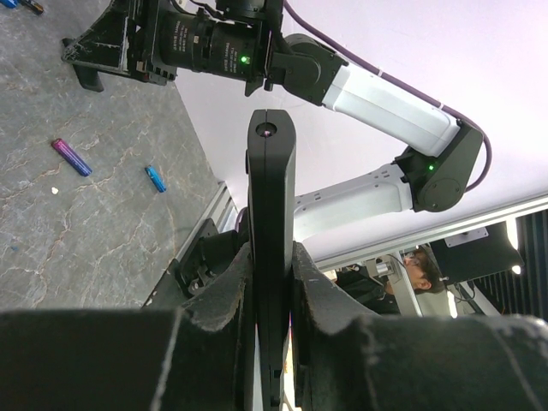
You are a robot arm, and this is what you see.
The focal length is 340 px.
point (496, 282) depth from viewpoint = 384.1 cm
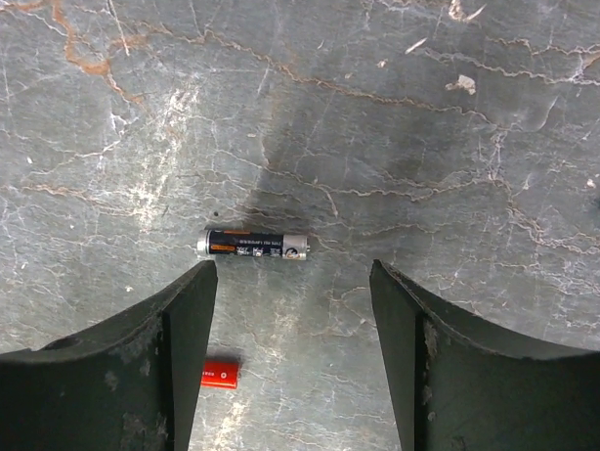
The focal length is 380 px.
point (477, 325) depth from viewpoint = 8.6 cm
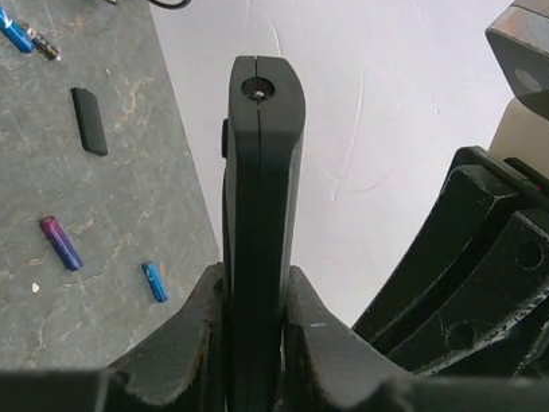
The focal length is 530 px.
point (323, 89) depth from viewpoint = 79.8 cm
